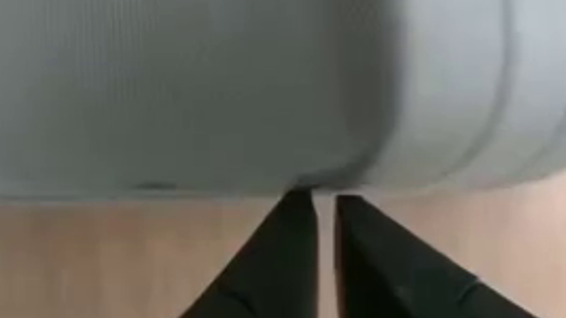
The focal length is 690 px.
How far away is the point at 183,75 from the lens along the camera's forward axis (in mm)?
108

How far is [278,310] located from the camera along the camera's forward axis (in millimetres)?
69

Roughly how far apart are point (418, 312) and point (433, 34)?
41 mm

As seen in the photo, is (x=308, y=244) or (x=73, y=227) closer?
(x=308, y=244)

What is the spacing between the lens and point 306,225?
9.3 centimetres

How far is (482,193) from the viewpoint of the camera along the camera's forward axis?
17.0cm

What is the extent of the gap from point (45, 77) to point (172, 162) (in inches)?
0.93

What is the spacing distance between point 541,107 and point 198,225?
6.9cm

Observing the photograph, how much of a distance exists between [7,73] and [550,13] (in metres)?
0.085

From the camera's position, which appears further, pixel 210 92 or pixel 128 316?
pixel 128 316

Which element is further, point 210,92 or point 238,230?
point 238,230

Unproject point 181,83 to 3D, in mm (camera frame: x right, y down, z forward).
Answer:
(-16, -12, 108)

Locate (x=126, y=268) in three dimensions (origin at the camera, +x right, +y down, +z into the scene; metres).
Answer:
(-0.030, 0.020, 0.133)

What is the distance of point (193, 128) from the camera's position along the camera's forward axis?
0.358ft

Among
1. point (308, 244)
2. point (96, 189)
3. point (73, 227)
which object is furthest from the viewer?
point (73, 227)

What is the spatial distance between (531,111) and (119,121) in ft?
0.219

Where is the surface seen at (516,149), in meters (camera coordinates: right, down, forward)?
(0.040, -0.002, 0.119)

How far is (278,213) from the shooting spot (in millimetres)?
96

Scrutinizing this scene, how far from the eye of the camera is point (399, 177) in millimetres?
110

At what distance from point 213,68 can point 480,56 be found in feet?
0.132

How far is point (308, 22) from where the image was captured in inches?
4.07

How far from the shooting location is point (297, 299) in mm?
72

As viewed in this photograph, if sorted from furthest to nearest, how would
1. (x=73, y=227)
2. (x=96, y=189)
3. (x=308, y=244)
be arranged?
(x=73, y=227) → (x=96, y=189) → (x=308, y=244)
